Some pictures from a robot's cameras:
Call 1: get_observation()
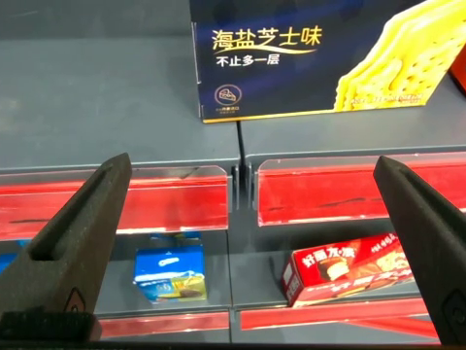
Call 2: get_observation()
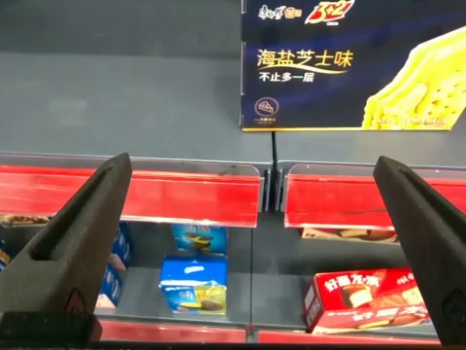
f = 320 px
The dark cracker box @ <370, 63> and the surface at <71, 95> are 243 millimetres apart.
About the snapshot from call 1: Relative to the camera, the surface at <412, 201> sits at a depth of 98 millimetres.
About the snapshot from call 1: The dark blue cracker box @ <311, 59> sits 180 millimetres from the camera.
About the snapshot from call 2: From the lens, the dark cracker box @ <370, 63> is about 195 millimetres away.
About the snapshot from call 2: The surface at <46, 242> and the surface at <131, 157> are 152 millimetres apart.
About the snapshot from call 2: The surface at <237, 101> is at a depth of 267 millimetres.
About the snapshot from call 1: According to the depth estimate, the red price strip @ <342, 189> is 198 millimetres from the camera.
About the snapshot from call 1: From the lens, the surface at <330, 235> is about 530 millimetres away.
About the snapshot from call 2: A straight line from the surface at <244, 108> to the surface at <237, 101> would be 47 millimetres long.
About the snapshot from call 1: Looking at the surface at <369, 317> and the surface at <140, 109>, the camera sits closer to the surface at <140, 109>.
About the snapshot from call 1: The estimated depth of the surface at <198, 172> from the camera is 192 millimetres.
